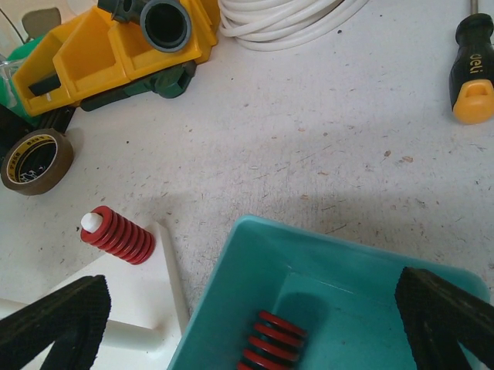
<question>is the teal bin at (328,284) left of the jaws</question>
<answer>no</answer>
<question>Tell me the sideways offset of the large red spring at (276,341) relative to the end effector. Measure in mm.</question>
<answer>16 mm right</answer>
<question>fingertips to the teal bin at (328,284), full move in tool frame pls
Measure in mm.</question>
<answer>51 mm right / 70 mm down / 70 mm forward</answer>
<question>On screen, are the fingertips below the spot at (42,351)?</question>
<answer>no</answer>
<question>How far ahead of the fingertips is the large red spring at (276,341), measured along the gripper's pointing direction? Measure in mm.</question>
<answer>36 mm</answer>
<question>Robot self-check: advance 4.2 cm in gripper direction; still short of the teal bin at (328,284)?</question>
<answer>yes</answer>
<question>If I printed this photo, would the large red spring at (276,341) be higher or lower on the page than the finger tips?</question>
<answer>lower</answer>
